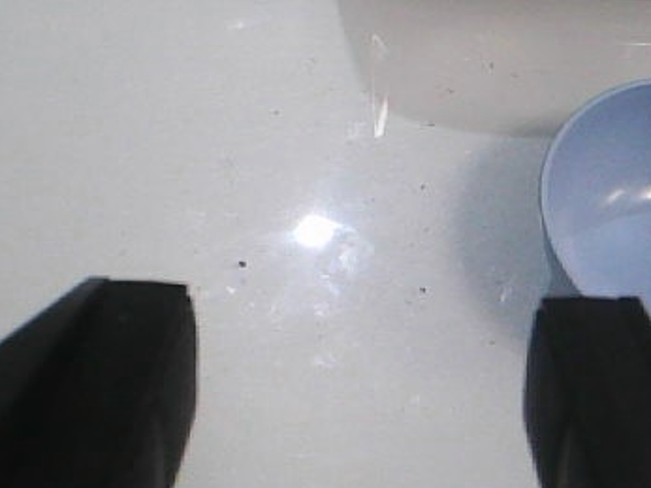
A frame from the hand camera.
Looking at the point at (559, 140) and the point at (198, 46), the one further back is the point at (198, 46).
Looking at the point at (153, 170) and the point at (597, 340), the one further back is the point at (153, 170).
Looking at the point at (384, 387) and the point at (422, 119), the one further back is the point at (422, 119).
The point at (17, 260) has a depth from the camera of 40.3 cm.
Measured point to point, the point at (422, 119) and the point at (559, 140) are 9.3 cm apart.
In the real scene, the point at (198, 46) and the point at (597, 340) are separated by 38.8 cm, point to point.
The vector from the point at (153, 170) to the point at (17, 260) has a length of 6.9 cm.
